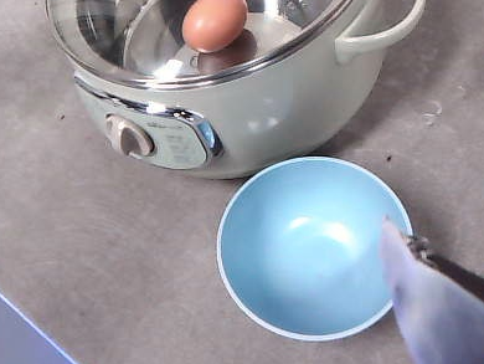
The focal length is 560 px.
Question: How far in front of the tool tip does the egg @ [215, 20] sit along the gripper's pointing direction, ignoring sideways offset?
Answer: 12.6 in

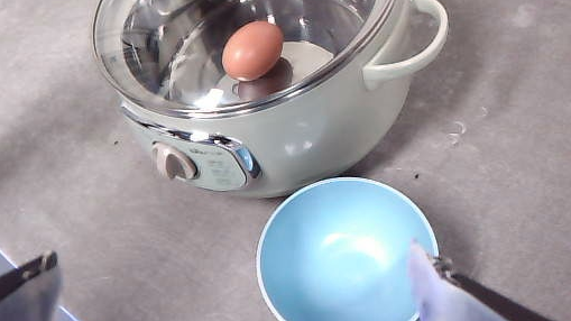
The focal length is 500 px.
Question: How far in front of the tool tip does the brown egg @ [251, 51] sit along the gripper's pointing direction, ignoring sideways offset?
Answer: 12.2 in

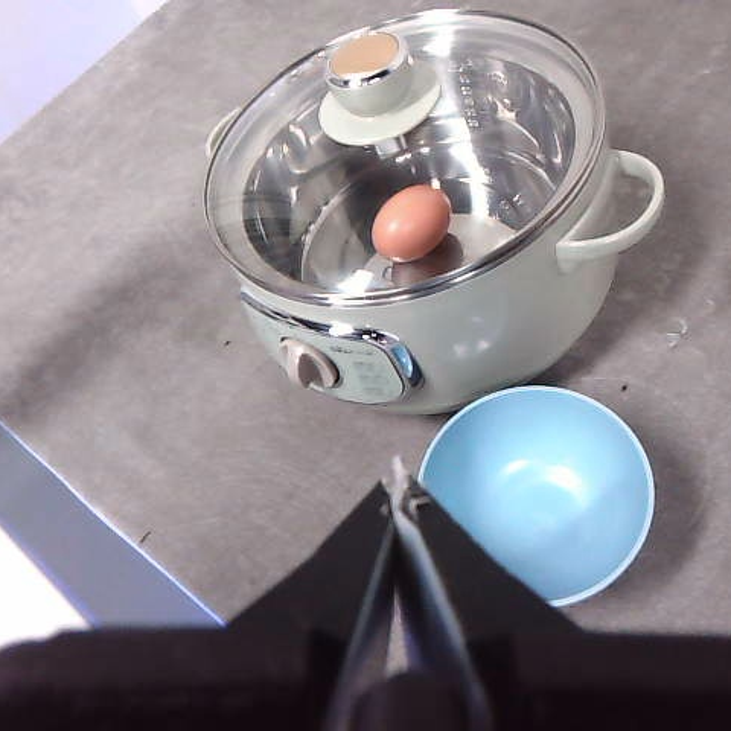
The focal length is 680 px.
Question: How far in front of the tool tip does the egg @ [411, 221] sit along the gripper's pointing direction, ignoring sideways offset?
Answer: 12.8 in

